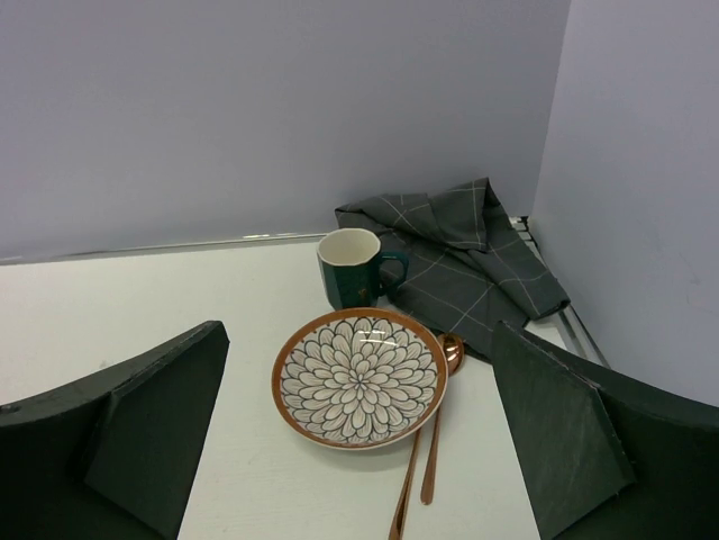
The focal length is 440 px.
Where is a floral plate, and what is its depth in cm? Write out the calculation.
Location: (361, 374)
Edges: (272, 379), (446, 379)
Size in the image = 446 - 272 = 174 px
Real size ≈ 20.0 cm
Distance = focal length × real size / size in the image = 440 × 20.0 / 174 = 50.6 cm
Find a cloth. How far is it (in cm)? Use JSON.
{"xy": [475, 276], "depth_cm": 67.2}
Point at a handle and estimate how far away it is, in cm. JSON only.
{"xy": [385, 255], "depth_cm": 57.6}
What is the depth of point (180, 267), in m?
0.76
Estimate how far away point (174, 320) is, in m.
0.66
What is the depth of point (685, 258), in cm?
42.2
